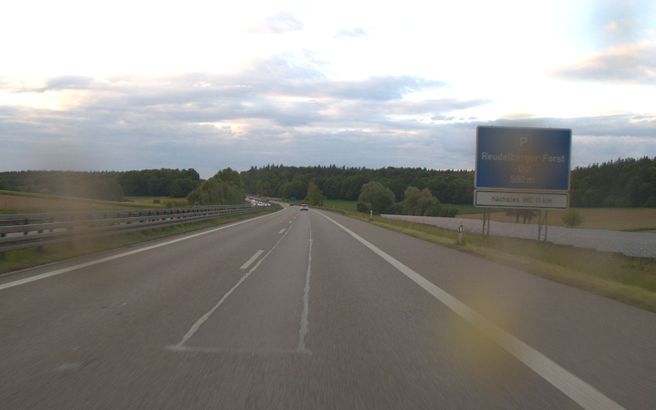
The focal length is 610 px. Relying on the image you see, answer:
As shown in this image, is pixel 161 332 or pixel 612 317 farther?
pixel 612 317

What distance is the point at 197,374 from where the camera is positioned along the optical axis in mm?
5535

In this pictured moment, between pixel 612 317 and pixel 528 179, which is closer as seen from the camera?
pixel 612 317

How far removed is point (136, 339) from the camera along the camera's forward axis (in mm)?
6913

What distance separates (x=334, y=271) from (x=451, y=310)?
5.19 meters

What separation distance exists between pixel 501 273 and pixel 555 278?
118 centimetres

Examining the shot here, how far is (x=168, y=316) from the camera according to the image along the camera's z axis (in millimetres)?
8316

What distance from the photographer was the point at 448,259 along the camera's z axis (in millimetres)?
17528

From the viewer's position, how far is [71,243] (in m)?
18.3

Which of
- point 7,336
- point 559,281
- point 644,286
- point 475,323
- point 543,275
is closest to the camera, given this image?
point 7,336

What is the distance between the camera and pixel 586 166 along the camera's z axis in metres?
23.8

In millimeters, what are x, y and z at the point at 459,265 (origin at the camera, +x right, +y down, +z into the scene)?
(3328, 1471, 15535)

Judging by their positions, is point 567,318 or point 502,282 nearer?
point 567,318

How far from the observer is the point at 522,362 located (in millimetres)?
6055

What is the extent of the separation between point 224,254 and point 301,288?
8076 mm

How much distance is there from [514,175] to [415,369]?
2131cm

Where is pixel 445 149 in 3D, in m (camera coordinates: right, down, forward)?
(5.01, -2.26, 26.05)

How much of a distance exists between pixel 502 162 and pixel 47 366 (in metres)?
22.5

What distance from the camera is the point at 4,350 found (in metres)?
6.38

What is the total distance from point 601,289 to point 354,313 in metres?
5.46

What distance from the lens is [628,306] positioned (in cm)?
949

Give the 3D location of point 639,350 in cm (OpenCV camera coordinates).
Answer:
(334, 149, 660)

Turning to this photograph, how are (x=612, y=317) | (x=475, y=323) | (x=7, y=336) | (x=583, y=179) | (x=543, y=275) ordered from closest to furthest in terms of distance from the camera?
(x=7, y=336), (x=475, y=323), (x=612, y=317), (x=543, y=275), (x=583, y=179)
